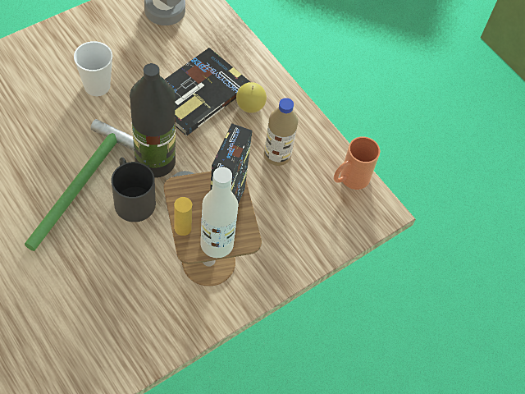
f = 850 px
Judging by the image, how wide do you think the bottle located at 280,133 is? In metres, please. Tell me briefly.
Answer: Approximately 0.06 m.
Which of these two is further from the camera: the cup located at 94,61, the cylinder located at 183,216? Answer in a sentence.
Answer: The cup, it's more distant.
